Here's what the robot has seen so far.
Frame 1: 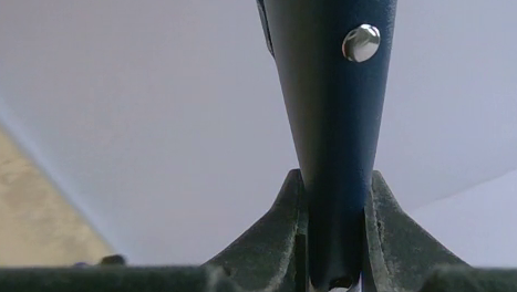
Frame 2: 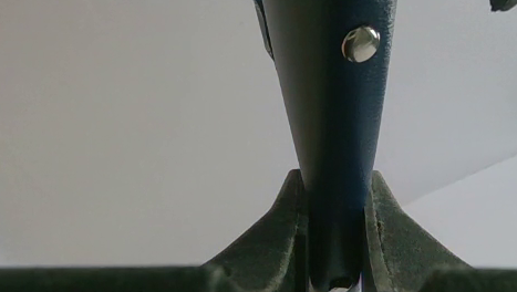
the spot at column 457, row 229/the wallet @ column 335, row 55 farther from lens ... the spot at column 457, row 229
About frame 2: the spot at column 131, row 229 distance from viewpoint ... 782 mm
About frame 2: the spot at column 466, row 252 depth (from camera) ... 751 mm
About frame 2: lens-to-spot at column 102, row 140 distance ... 698 mm
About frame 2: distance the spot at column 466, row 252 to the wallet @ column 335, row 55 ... 772 mm
